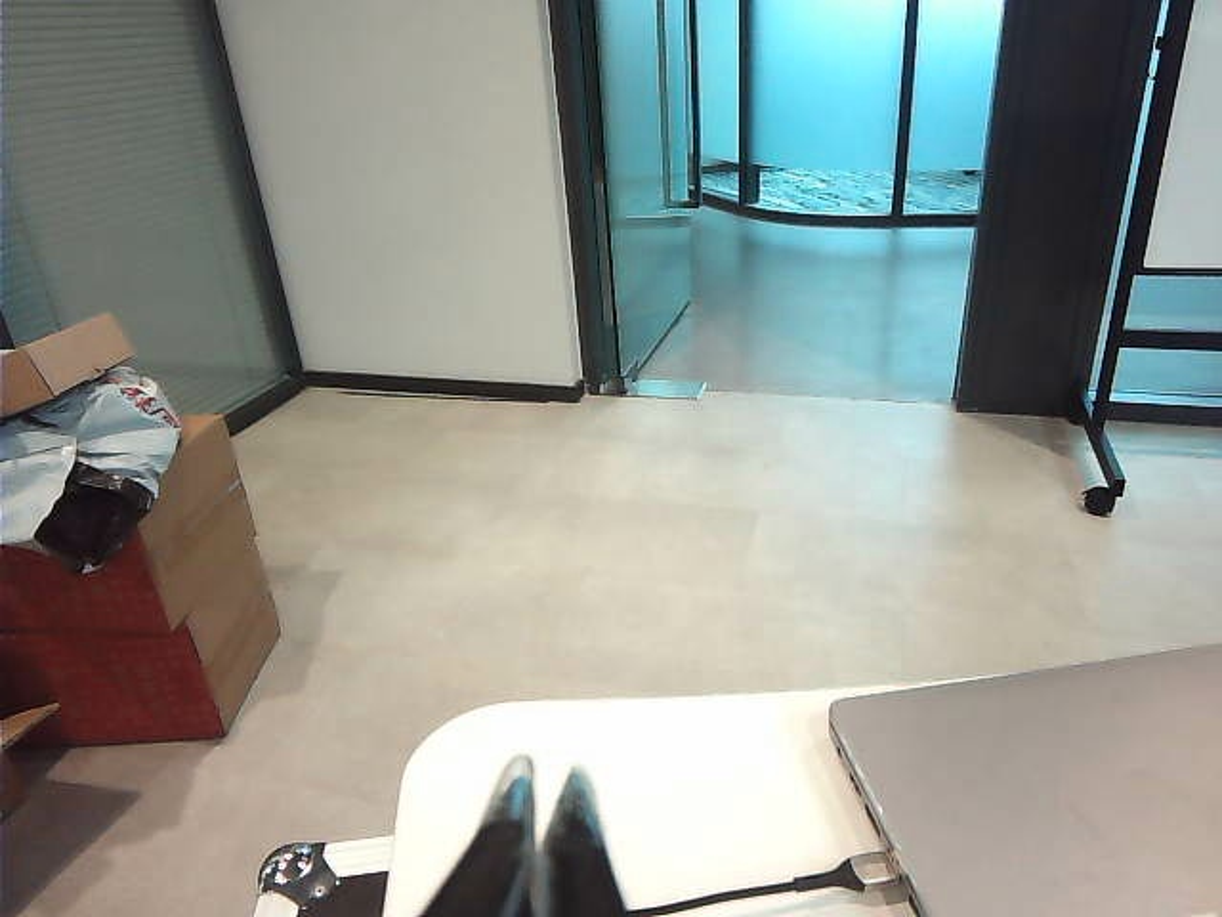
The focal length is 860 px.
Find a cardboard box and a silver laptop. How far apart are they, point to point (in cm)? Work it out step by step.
Cardboard box: at (41, 371), depth: about 114.3 cm
Silver laptop: at (1058, 791), depth: about 36.2 cm
Difference in the image plane: about 98.2 cm
Depth difference = 114.3 - 36.2 = 78.1 cm
Distance = sqrt(difference in the image plane^2 + depth difference^2) = sqrt(98.2^2 + 78.1^2) = 125.5 cm
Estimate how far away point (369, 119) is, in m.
2.397
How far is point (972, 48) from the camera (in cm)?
286.4
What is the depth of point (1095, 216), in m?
2.056
